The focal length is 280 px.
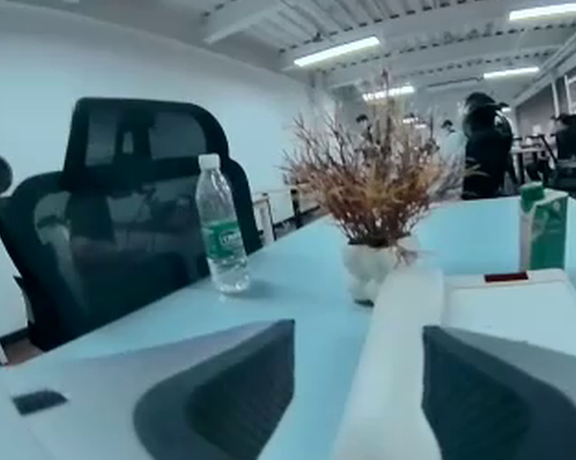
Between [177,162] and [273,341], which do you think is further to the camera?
[177,162]

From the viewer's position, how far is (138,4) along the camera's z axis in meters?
2.291

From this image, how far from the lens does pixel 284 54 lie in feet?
12.551

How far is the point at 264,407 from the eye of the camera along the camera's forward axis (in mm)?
97

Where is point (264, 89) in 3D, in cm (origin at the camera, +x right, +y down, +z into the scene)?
(-42.9, -207.0, 388.2)

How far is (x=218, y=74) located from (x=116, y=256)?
3475mm

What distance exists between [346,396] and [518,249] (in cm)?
38.9

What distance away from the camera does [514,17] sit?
179.0 centimetres

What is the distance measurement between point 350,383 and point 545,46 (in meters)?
5.396

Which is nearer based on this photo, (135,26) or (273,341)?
(273,341)

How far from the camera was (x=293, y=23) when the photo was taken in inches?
118.52

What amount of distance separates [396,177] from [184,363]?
0.824ft

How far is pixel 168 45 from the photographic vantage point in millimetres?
2712

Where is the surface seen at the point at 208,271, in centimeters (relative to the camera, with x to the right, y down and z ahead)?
(-17.1, 9.0, 61.8)

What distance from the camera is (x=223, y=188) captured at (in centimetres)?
46.5

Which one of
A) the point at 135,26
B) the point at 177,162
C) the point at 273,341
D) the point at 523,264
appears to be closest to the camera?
the point at 273,341

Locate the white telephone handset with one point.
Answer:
(387, 424)

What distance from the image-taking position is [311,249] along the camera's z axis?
63.6 centimetres
